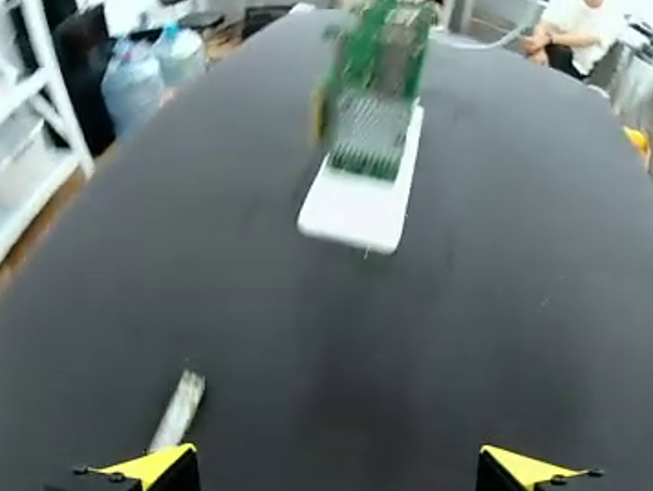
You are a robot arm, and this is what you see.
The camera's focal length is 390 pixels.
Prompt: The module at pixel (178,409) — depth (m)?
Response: 0.192 m

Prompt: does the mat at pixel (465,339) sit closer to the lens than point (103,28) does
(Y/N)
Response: Y

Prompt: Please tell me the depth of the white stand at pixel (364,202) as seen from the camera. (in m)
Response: 0.319 m

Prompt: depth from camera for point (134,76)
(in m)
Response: 1.417 m

